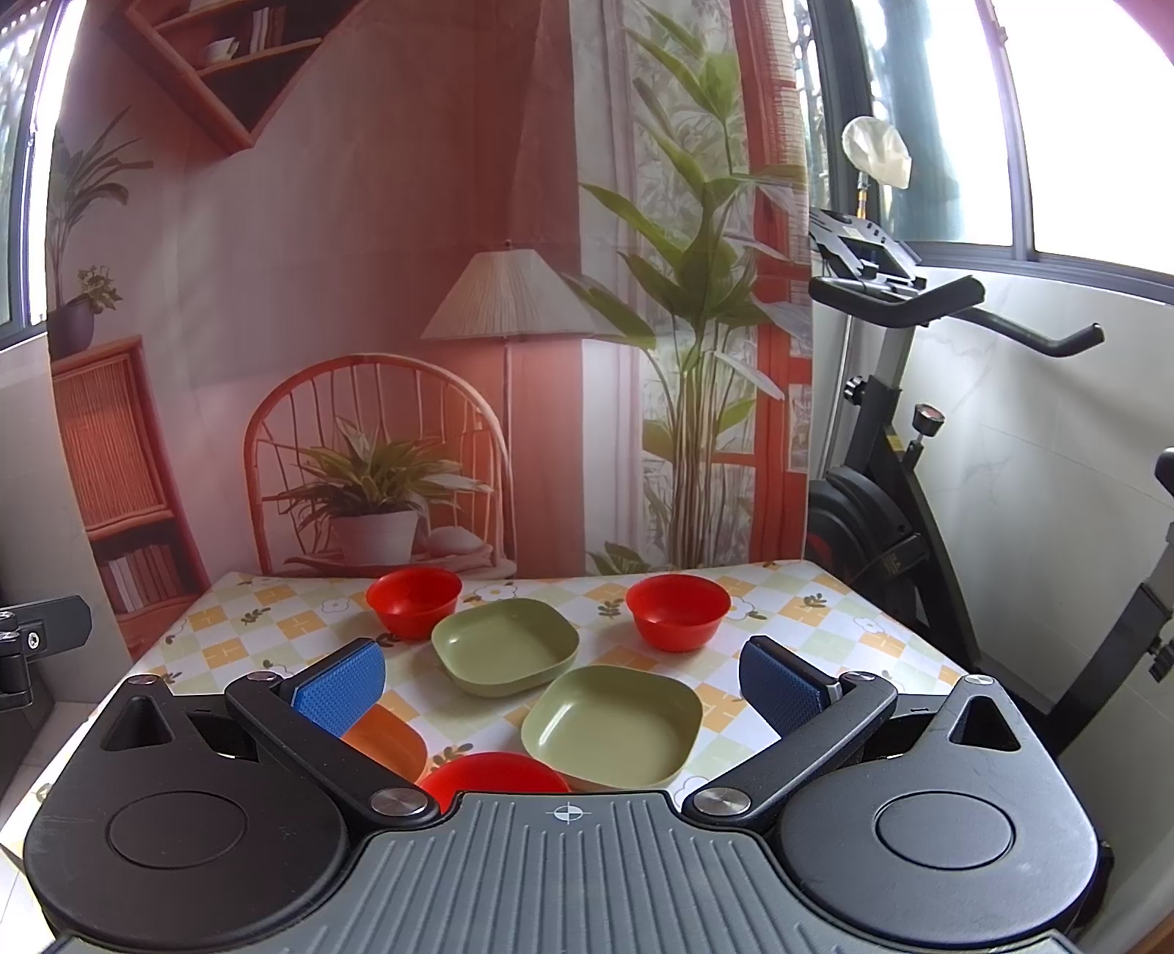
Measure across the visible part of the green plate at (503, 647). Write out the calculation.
Physical span ≈ 15.0 cm
Edges: (442, 664), (573, 627)
Span in pixels = √((573 - 442)² + (664 - 627)²) = 136 px
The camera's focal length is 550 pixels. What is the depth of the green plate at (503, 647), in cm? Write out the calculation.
Depth = focal length · physical span / span in pixels = 550 · 15.0 / 136 = 60.7 cm
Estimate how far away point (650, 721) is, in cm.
48.8
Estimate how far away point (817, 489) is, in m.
1.015
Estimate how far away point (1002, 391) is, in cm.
79.6
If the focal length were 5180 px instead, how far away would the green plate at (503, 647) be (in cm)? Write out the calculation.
Depth = focal length · physical span / span in pixels = 5180 · 15.0 / 136 = 571.3 cm
